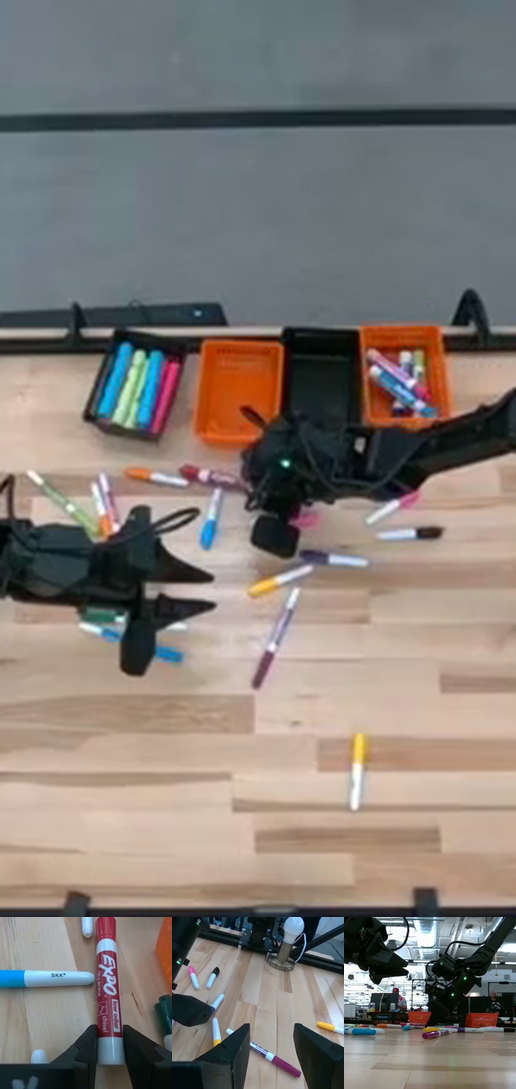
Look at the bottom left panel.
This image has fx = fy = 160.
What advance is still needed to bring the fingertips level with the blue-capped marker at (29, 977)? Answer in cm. 1.1 centimeters
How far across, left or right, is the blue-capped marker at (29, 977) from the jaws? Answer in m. left by 0.056 meters
